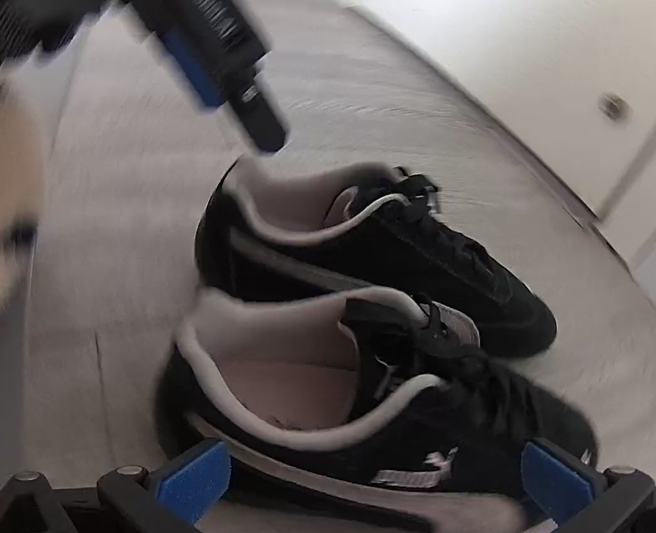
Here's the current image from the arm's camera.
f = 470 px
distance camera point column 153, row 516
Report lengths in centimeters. Approx. 6.7 centimeters.
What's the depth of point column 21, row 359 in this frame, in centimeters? Approx. 23.4 centimeters.
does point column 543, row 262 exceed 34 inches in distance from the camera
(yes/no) No.
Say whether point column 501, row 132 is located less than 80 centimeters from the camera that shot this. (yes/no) Yes.
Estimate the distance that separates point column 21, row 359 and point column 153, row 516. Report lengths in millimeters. Approx. 227 millimeters.
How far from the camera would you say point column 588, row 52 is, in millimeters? Approx. 450 millimeters.
